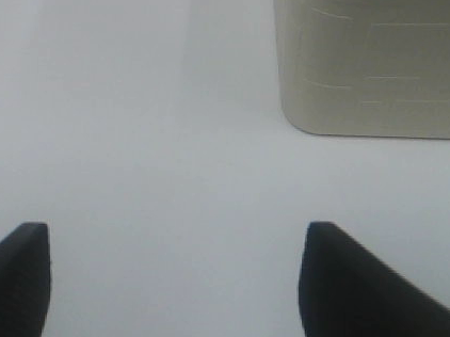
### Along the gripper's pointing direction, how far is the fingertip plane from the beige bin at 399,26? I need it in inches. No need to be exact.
~9 inches

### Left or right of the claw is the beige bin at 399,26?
right

